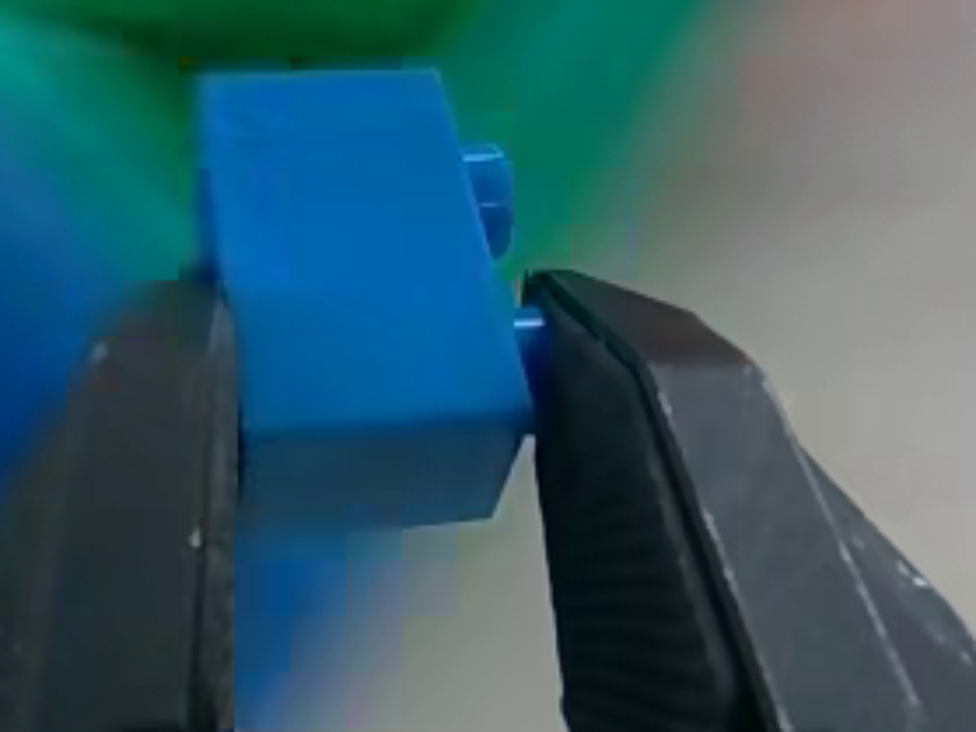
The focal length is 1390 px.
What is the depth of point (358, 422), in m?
0.09
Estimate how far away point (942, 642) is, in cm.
6.2
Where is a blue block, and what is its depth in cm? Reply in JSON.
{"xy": [358, 288], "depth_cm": 9.3}
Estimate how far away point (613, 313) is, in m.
0.09
